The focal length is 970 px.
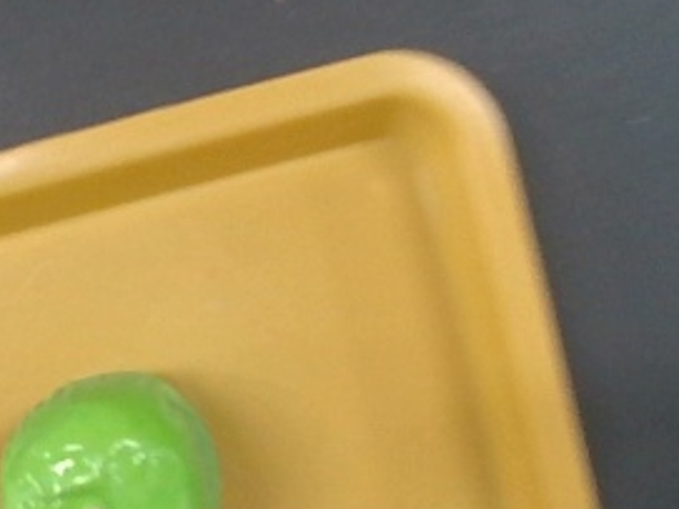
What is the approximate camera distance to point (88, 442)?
26.7cm

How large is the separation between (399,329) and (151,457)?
11.0cm

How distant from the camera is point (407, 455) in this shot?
13.54 inches

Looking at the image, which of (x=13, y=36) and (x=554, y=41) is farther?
(x=554, y=41)

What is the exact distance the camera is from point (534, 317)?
327mm

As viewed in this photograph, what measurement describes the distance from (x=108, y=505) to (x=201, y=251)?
0.102 m

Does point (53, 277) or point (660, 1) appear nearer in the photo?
point (53, 277)

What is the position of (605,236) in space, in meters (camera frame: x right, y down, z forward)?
(0.092, -0.005, 0.361)

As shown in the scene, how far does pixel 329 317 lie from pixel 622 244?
0.351ft

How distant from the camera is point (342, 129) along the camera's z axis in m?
0.335

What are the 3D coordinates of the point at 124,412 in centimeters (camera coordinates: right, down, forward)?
(-6.3, 4.6, 27.4)

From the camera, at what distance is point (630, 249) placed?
1.187 ft

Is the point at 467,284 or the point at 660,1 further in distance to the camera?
the point at 660,1

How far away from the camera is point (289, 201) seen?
13.47 inches

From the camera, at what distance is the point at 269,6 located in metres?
0.347

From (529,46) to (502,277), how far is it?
0.086 metres

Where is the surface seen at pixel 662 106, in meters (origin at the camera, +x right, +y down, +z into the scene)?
(0.111, -0.051, 0.366)

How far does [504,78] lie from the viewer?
1.173 feet

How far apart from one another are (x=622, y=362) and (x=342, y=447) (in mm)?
104

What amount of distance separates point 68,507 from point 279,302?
0.109 metres

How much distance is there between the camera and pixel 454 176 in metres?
0.335
